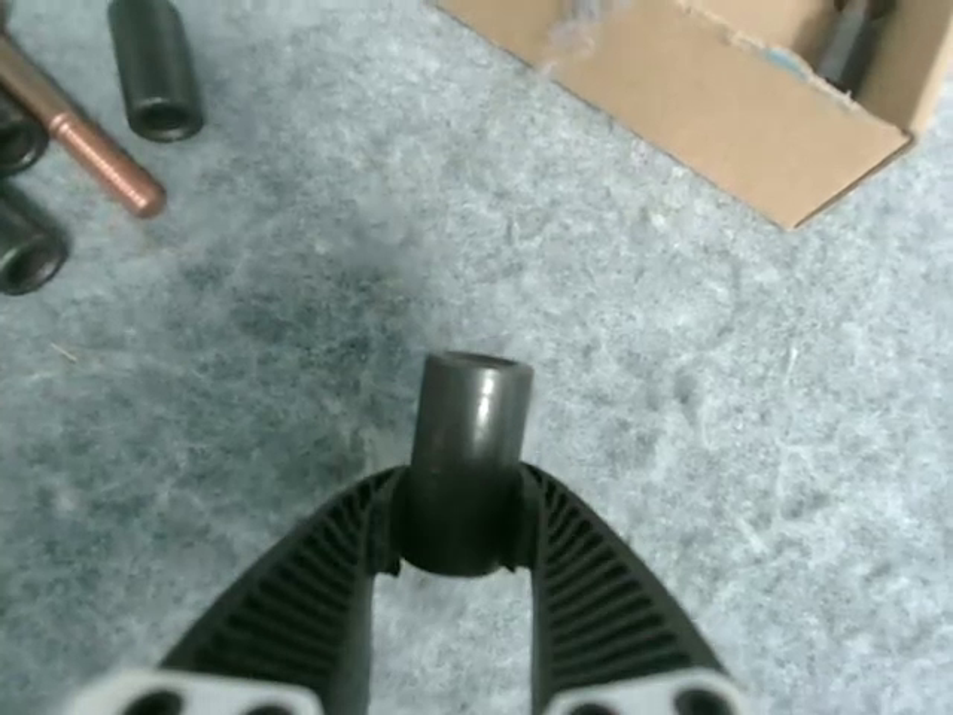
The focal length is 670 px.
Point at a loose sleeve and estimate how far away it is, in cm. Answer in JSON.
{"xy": [152, 67], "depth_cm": 16.7}
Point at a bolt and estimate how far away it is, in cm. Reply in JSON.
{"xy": [82, 137], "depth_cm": 16.2}
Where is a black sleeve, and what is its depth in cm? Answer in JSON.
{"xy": [466, 425], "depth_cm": 10.8}
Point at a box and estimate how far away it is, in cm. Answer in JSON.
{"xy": [700, 82], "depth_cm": 18.1}
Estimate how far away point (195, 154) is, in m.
0.177
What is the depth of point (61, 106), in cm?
16.3
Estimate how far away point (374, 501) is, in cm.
10.9
